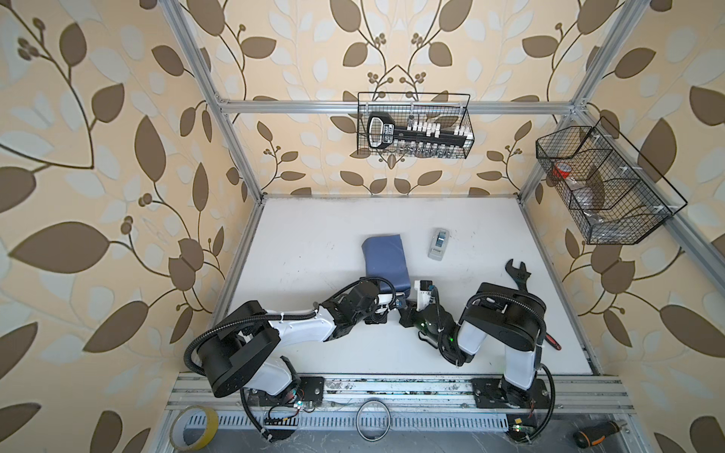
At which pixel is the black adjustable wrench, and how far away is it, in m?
(520, 276), 0.967 m
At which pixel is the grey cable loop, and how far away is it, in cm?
(388, 429), 70.2 cm
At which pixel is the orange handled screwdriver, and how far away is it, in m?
(587, 437), 0.665 m
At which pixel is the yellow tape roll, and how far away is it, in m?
(212, 427), 0.714 m
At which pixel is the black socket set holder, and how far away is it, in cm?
(383, 133), 85.8 cm
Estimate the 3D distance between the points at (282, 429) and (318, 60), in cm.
103.6
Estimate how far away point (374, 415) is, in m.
0.721
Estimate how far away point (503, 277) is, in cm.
97.8
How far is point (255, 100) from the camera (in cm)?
93.0
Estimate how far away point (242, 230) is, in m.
1.173
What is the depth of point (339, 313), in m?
0.659
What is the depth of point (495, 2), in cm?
73.1
